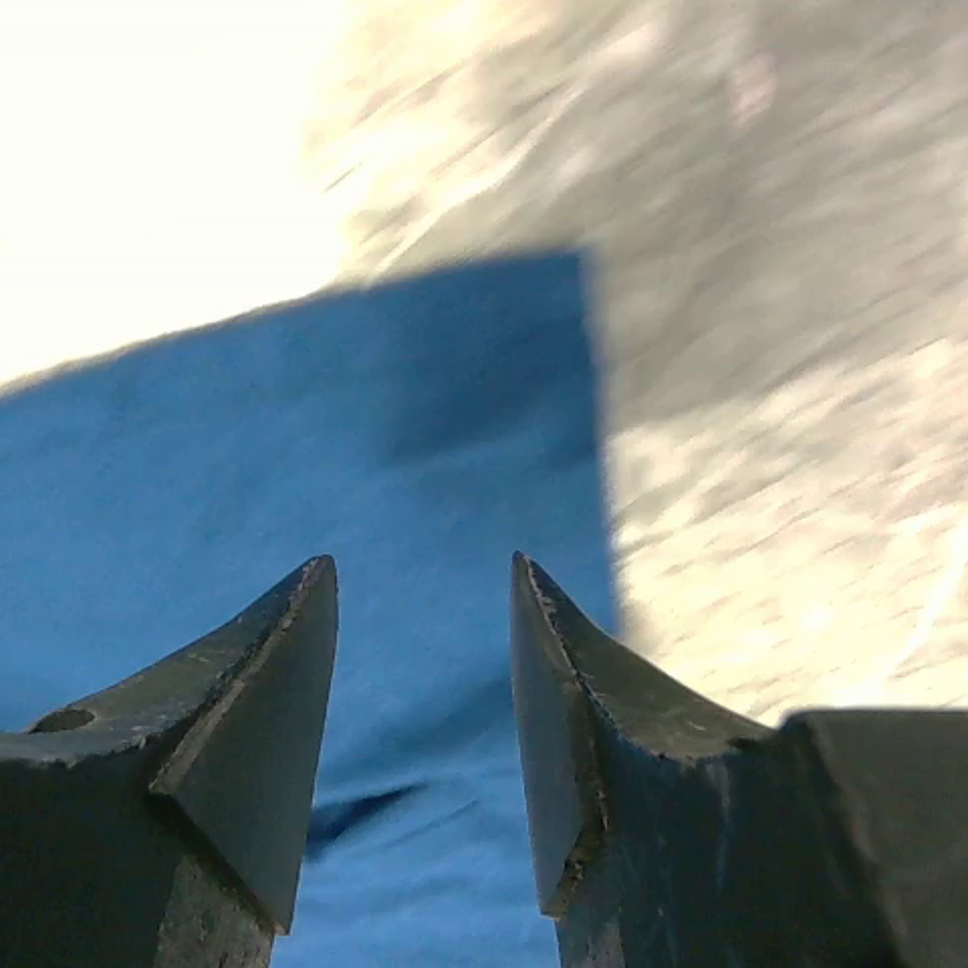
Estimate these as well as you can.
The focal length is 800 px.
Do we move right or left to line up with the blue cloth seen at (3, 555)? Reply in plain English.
Confirmed: left.
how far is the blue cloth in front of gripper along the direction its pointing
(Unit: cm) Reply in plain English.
Roughly 2.6 cm.
